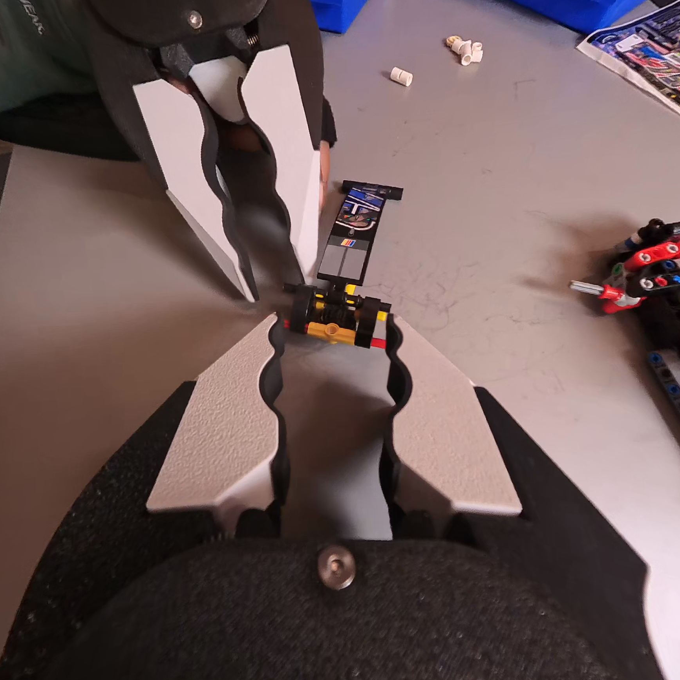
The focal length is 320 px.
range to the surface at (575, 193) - 21.1 cm
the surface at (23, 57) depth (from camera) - 21.0 cm
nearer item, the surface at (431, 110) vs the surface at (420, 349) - the surface at (420, 349)
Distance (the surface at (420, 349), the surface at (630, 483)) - 12.8 cm
